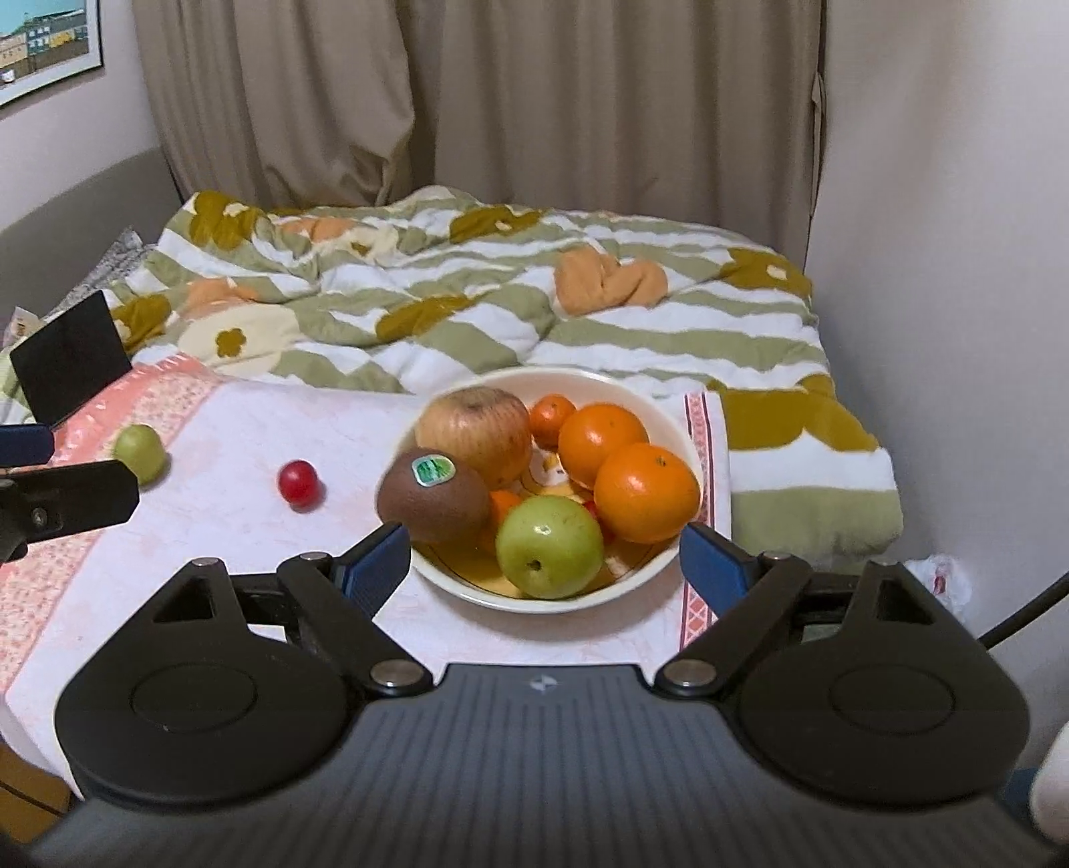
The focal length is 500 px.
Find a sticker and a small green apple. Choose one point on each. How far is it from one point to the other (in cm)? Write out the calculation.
Sticker: pixel (432, 468), depth ≈ 25.2 cm
Small green apple: pixel (551, 549), depth ≈ 23.0 cm
Gap in the image plane ≈ 7.0 cm
Depth gap = 25.2 − 23.0 = 2.2 cm
Distance = √(gap in the image plane² + depth gap²) = √(7.0² + 2.2²) = 7.3 cm
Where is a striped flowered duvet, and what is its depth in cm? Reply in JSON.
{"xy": [454, 302], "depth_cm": 85.5}
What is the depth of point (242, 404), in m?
0.408
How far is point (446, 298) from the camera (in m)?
0.878
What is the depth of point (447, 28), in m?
1.016
